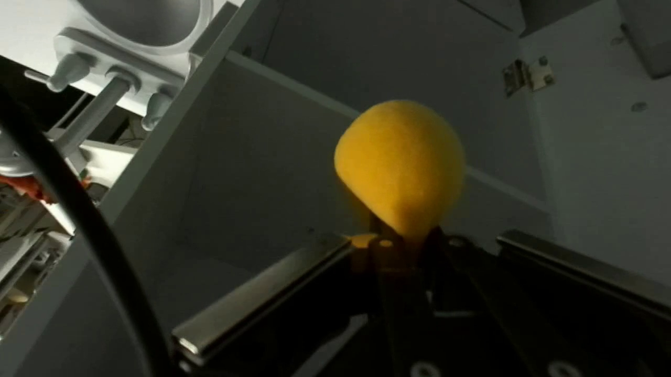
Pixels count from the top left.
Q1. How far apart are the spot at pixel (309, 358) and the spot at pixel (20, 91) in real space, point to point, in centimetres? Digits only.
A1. 167.7

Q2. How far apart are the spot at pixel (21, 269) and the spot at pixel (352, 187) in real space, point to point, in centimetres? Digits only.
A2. 238.7

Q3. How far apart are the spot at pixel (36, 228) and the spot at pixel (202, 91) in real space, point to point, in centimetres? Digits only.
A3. 230.3

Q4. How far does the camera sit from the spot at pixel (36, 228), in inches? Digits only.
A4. 77.5

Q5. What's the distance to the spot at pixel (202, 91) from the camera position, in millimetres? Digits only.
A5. 204

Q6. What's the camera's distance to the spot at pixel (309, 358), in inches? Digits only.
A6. 4.3

